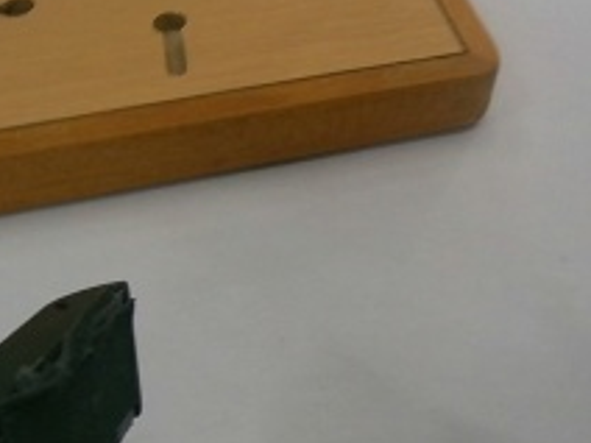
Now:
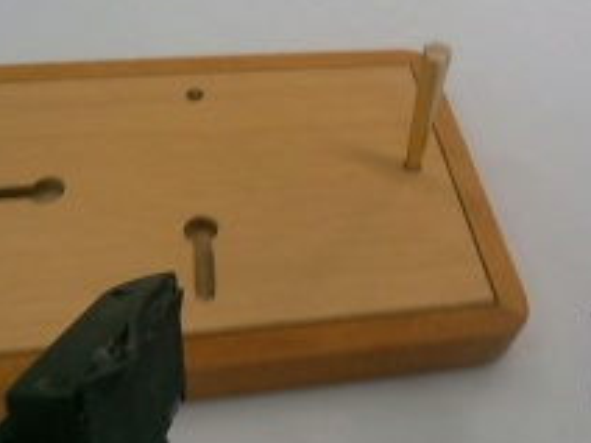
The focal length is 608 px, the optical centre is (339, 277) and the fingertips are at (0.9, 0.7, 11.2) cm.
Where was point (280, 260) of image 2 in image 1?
[248, 39]
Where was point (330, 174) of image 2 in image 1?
out of view
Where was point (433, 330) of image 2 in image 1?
[404, 78]
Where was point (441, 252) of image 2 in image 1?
[408, 18]
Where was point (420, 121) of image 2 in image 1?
out of view
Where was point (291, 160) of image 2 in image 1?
out of view
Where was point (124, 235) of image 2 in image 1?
[95, 34]
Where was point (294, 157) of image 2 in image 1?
out of view
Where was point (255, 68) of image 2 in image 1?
out of view
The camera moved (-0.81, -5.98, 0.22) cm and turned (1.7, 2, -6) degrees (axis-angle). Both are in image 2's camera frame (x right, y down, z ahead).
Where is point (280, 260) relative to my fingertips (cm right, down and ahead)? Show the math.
Same point in image 1: (248, 39)
Lens distortion: small
With the camera's turn undone = (248, 39) rotated by (-1.7, -2, 6) degrees = (252, 49)
Shift in y = 49 - 260 = -211 px
Pixels from centre = 49 - 277 = -228 px
Depth = (focal length * move down - pixels from centre * move ahead) / shift = (608 * (-5.98) - (-228) * 0.22) / (-211) = (-3635.84 - (-50.16)) / (-211) = -3585.68 / (-211) = 17.0 cm
Right of the camera = (x - centre x) * depth / focal length = (280 - 339) * 17.0 / 608 = -1.6 cm
Down from the camera = (y - centre y) * depth / focal length = (260 - 277) * 17.0 / 608 = -0.5 cm
Offset = (right, down, depth) - fingertips = (-1.6, -0.5, 17.0) - (0.9, 0.7, 11.2) = (-2.5, -1.2, 5.8) cm
If I closed now, would that point be between the fingertips? no
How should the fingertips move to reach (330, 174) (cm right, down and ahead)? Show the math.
Same point in image 1: out of view, so can't triangulate
Depth ~ 18.8 cm
Right of the camera = (x - centre x) * depth / focal length = (330 - 339) * 18.8 / 608 = -0.3 cm
Down from the camera = (y - centre y) * depth / focal length = (174 - 277) * 18.8 / 608 = -3.2 cm
Offset = (right, down, depth) - fingertips = (-0.3, -3.2, 18.8) - (0.9, 0.7, 11.2) = (-1.2, -3.9, 7.6) cm
If I closed now, would that point be between the fingertips? no
